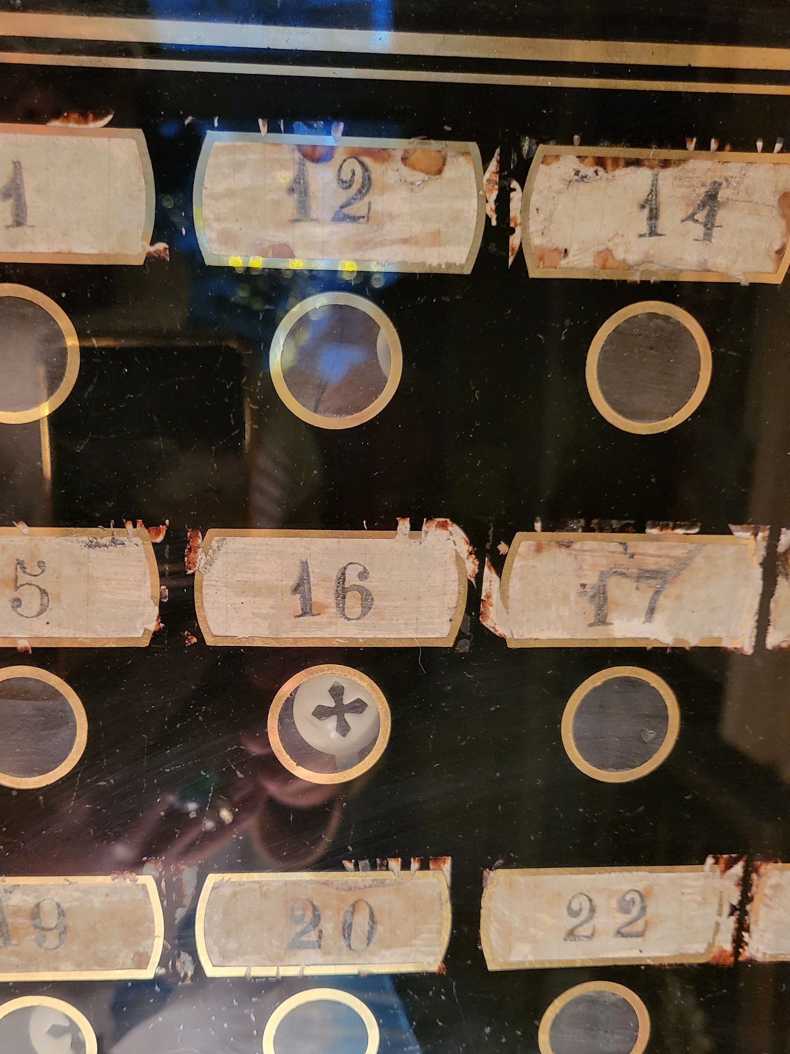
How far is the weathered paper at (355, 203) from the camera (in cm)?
17.8
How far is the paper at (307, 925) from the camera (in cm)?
20.7
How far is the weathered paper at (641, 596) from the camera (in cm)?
19.8
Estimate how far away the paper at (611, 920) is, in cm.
21.0
